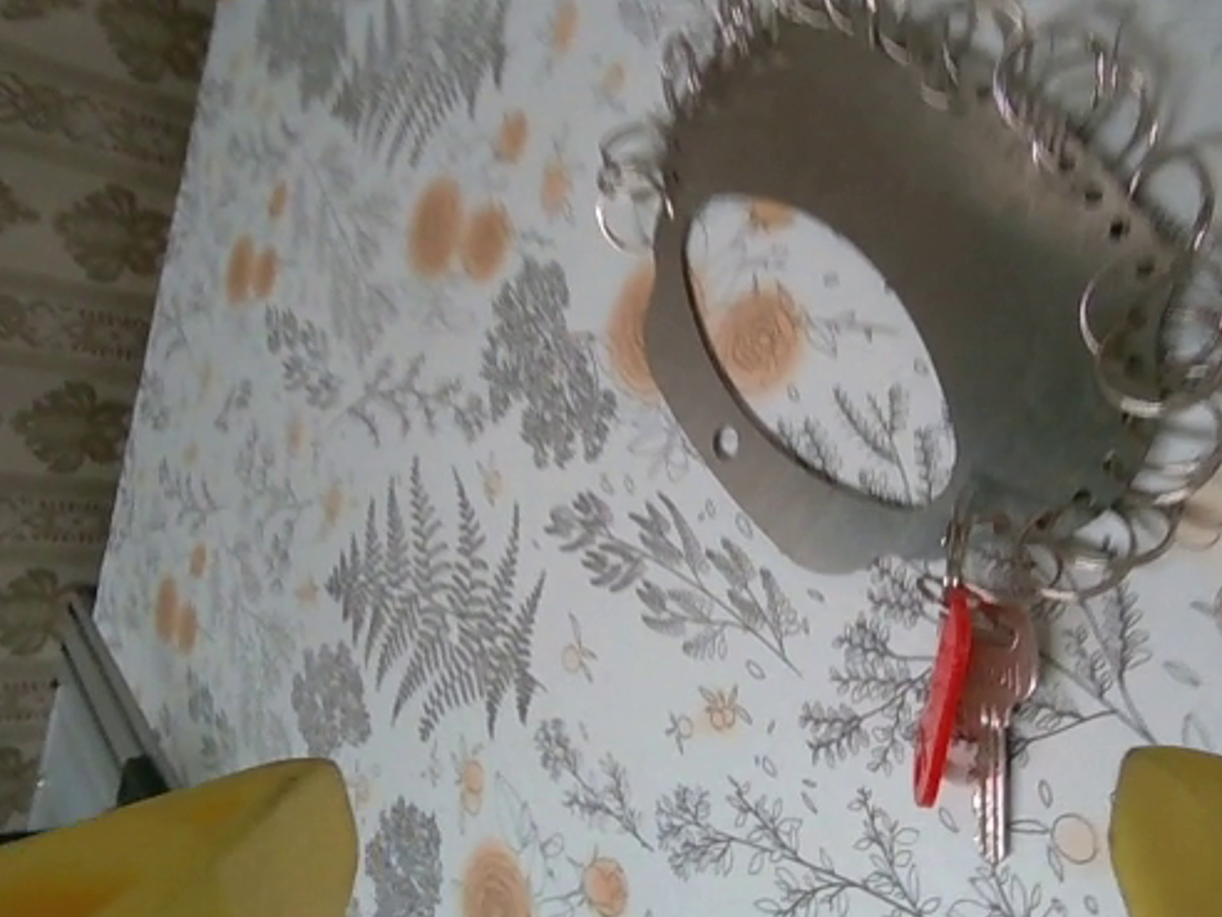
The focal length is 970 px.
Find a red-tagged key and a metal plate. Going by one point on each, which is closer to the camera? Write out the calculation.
Red-tagged key: pixel (952, 659), depth ≈ 18.3 cm
Metal plate: pixel (987, 242), depth ≈ 21.2 cm
Depths: 18.3 < 21.2
Closer to the camera: red-tagged key
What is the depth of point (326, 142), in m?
0.47
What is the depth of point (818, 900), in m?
0.23
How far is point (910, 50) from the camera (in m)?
0.23
